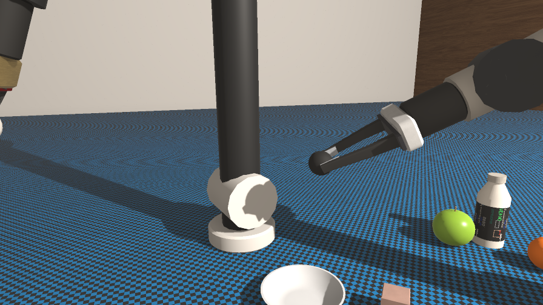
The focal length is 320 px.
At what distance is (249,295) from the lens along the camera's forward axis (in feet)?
1.620

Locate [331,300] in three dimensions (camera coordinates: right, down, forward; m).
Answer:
(0.088, 0.217, 0.467)

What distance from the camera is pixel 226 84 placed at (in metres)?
0.570

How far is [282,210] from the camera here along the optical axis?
0.809m

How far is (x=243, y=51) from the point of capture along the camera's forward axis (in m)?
0.557

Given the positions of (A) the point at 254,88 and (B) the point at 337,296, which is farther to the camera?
(A) the point at 254,88

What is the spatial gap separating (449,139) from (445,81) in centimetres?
145.9

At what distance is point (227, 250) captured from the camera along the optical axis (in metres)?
0.611

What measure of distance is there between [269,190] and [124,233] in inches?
13.45

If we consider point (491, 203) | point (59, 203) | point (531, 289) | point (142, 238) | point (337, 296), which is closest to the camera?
point (337, 296)

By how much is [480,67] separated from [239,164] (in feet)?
1.326

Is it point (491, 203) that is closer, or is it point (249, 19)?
point (249, 19)

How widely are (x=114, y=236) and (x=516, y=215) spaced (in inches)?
36.73

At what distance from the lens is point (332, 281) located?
49.2cm

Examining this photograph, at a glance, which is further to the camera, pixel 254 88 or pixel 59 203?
pixel 59 203

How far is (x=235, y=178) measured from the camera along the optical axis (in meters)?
0.605

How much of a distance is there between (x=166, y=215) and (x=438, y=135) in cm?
165.9

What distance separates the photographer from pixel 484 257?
0.591 meters

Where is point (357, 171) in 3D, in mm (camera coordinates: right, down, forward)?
(311, 69, 1147)

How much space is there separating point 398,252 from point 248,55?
1.522 feet

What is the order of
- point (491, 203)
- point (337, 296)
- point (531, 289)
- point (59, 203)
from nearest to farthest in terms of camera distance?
point (337, 296)
point (531, 289)
point (491, 203)
point (59, 203)

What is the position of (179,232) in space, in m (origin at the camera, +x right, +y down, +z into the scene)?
(-0.203, 0.176, 0.698)

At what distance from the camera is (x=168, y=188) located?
0.985 meters
